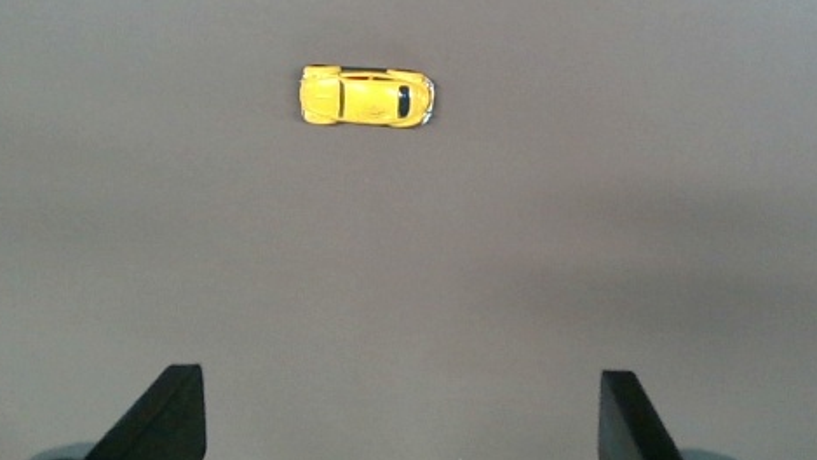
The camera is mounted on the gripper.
Work out how far left or right the yellow beetle car is from the claw. Tell me briefly. 3.0 inches left or so.
In the robot's wrist image, does the tool tip move up or down to aim at the yellow beetle car? Tell me briefly. In the picture, up.
Estimate the distance between the camera and the yellow beetle car. Tell me briefly. About 21.1 inches.
